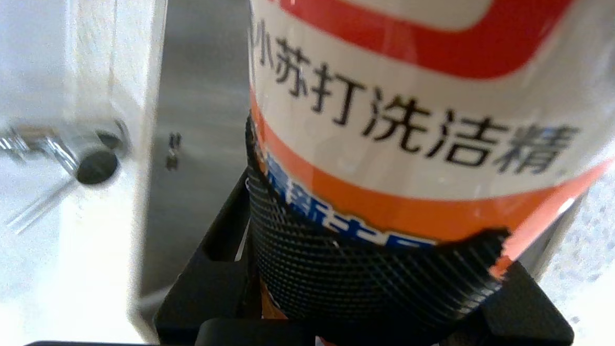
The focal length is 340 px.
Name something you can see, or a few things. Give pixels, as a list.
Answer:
- white dish-soap bottle (425, 89)

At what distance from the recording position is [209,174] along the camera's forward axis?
1.617 ft

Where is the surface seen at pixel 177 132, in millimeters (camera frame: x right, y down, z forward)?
(-165, -51, 431)

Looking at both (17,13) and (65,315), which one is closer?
(17,13)

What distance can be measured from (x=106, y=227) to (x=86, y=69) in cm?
21.4

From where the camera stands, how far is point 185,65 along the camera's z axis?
401 mm

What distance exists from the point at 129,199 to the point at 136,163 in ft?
0.177

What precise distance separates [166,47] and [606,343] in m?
0.432

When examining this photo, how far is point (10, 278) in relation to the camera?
1.497 ft

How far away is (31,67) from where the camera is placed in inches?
15.14

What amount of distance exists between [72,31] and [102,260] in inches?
12.07

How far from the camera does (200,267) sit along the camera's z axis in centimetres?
8.4

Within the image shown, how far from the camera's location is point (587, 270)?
6.07 inches

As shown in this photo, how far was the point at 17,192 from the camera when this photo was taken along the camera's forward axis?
42.3 centimetres

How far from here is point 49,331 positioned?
524 mm

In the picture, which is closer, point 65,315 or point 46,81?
point 46,81

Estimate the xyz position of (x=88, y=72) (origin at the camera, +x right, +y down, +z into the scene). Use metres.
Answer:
(-0.271, -0.124, 0.420)
